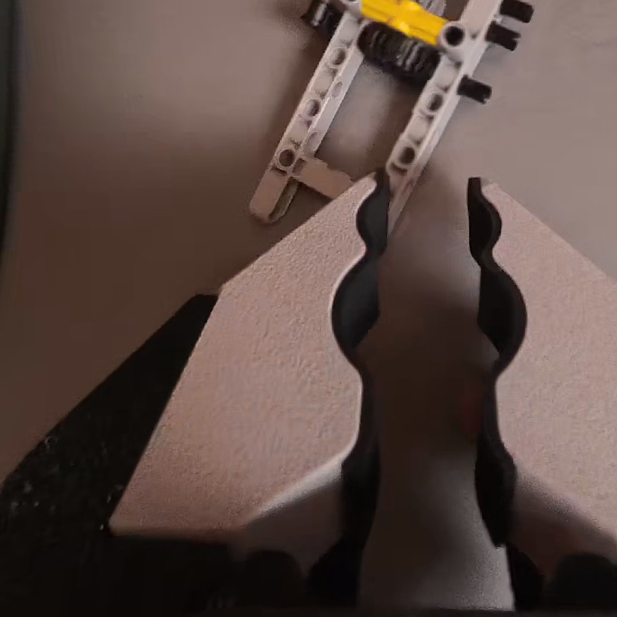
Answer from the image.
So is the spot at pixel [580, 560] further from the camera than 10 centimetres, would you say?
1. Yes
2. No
2. No
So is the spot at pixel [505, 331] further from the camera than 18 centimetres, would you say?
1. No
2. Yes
1. No
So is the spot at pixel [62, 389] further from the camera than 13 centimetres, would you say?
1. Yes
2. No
1. Yes
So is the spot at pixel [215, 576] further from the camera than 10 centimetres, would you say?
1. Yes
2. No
2. No
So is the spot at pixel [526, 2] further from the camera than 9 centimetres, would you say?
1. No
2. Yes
2. Yes
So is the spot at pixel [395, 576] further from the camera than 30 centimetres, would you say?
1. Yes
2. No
2. No
